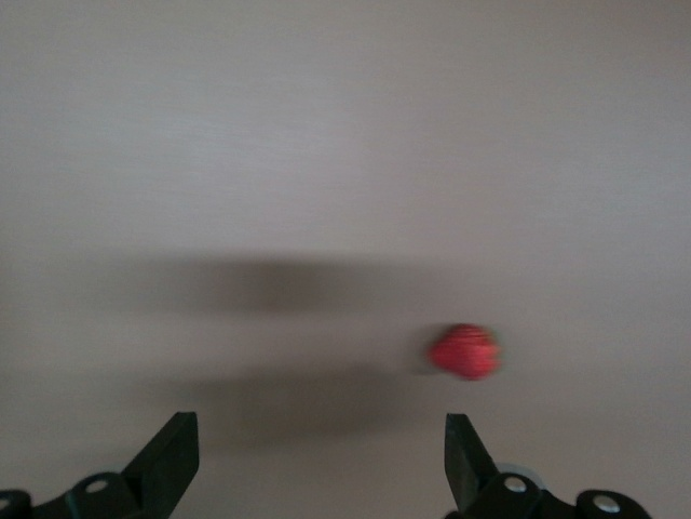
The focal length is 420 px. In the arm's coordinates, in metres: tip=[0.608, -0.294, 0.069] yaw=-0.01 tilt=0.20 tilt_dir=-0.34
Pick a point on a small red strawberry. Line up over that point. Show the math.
Small red strawberry: at (466, 351)
Spot straight below the gripper: (305, 355)
Offset right in the picture ≈ 0.090 m
Offset up in the picture ≈ 0.000 m
Picture right, in the arm's axes = (cos(yaw), sin(yaw)) = (cos(-0.01), sin(-0.01)) = (1.000, -0.010)
Picture up, in the arm's axes = (-sin(yaw), cos(yaw)) = (0.010, 1.000)
Move = offset right · picture right + offset up · picture up = 0.090 · (1.000, -0.010) + 0.000 · (0.010, 1.000) = (0.090, -0.001) m
New position = tip + move = (0.608, -0.294) + (0.090, -0.001) = (0.698, -0.295) m
Length of the move = √(0.090² + (-0.001)²) = 0.090 m
Lined up before moving (within 0.02 m)? 0.090 ≥ 0.02, so no
